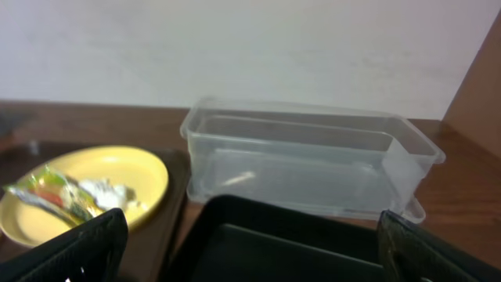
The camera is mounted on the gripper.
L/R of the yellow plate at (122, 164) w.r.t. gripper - Left.
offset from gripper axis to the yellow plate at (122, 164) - 19.6 centimeters to the left, then 12.5 centimeters down.
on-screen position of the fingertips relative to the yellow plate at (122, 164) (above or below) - Below.
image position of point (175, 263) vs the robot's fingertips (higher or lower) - Lower.
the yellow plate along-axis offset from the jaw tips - 26.6 centimeters.
